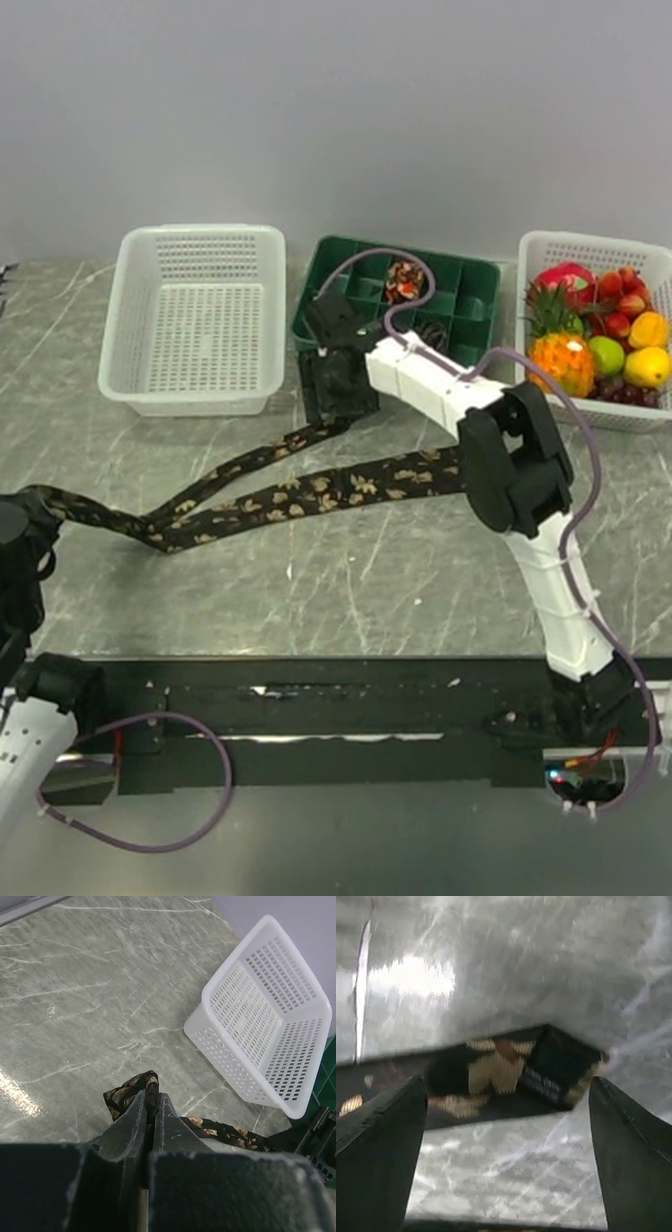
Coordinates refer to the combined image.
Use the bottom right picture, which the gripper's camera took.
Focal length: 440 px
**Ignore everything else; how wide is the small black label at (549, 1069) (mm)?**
Something like 20 mm.

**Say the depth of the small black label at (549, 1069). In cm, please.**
15.2 cm.

